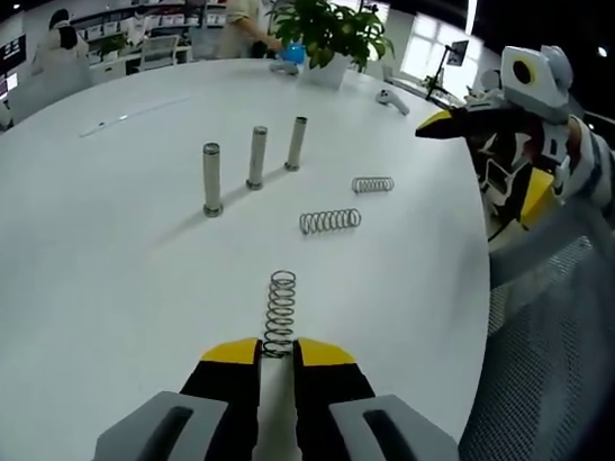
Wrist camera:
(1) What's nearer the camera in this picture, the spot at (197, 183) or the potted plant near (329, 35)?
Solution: the spot at (197, 183)
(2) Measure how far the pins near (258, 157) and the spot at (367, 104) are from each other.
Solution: 575 mm
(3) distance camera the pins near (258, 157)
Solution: 193 mm
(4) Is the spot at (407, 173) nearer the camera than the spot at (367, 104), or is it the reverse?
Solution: the spot at (407, 173)
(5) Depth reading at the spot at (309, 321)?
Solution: 138 mm
